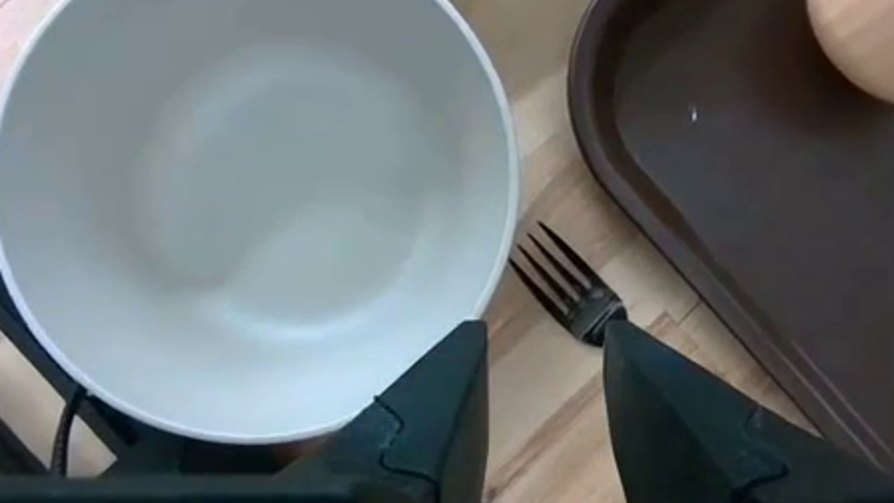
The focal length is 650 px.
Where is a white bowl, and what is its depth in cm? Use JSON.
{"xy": [254, 160], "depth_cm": 26.8}
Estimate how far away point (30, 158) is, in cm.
20.8
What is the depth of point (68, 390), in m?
0.25
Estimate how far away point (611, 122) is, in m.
0.27
